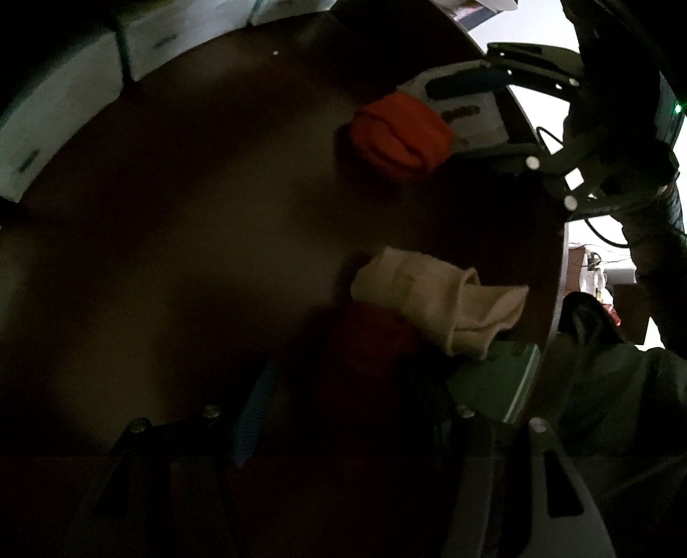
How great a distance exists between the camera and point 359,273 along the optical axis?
5.33 inches

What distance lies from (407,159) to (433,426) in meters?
0.143

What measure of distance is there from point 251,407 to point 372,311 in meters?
0.067

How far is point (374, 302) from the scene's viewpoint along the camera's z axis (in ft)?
0.419

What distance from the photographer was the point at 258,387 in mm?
98

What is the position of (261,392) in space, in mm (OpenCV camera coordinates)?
(-31, 41, 100)

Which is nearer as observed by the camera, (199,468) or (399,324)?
(199,468)

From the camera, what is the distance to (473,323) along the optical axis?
0.104m

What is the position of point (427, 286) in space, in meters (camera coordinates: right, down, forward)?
(0.042, -0.003, 0.117)

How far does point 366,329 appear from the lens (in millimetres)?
115

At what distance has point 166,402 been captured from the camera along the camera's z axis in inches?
3.93

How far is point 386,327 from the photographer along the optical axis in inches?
4.53

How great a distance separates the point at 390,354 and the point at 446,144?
0.482 ft

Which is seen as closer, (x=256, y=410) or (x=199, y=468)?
(x=199, y=468)

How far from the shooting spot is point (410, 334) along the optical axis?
0.116 metres

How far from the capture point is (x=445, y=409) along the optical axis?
7.8 cm

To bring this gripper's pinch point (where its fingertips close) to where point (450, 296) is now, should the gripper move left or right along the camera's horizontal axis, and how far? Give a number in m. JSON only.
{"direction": "right", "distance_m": 0.052}

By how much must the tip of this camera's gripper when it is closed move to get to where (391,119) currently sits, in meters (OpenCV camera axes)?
(0.034, -0.143, 0.003)

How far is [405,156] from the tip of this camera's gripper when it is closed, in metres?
0.126

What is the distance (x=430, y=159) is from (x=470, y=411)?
0.145 m

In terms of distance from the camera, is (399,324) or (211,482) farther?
(399,324)

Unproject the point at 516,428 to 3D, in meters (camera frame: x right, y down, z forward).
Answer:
(0.060, 0.045, 0.064)

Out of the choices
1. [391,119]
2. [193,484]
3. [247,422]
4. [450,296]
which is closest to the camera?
[193,484]

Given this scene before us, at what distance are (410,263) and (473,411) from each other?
0.076 m

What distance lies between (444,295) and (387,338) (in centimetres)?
3.3

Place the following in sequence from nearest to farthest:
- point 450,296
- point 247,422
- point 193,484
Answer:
point 193,484 < point 247,422 < point 450,296
